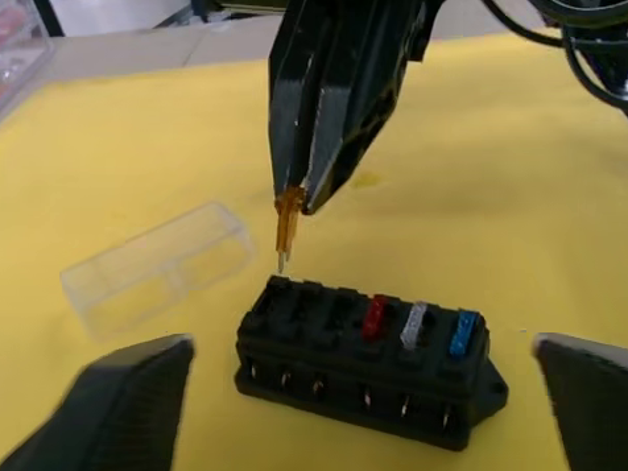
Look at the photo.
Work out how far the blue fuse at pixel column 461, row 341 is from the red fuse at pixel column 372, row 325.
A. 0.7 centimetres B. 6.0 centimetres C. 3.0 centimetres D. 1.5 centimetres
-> C. 3.0 centimetres
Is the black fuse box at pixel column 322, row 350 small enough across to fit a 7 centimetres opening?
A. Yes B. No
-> A. Yes
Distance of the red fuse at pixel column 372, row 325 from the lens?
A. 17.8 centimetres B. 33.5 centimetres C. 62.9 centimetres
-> A. 17.8 centimetres
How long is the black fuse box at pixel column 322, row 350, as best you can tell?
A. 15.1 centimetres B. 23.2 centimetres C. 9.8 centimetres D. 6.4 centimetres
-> C. 9.8 centimetres
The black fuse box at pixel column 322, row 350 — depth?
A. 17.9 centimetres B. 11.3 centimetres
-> A. 17.9 centimetres
